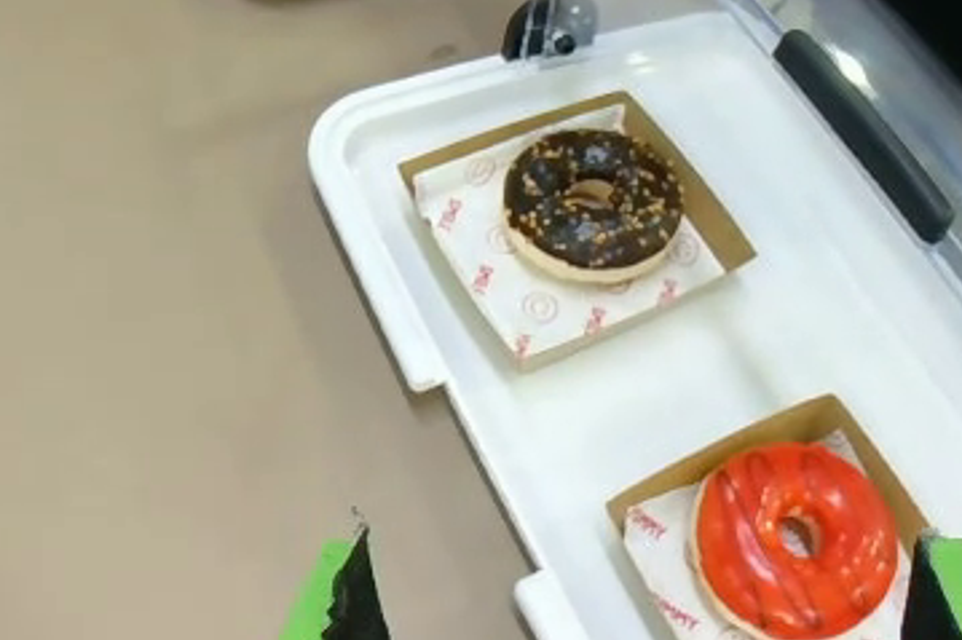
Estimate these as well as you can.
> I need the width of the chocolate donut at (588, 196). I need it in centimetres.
9.0 cm
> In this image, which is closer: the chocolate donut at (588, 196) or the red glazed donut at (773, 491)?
The red glazed donut
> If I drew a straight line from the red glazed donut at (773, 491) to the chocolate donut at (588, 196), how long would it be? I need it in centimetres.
17.8 cm
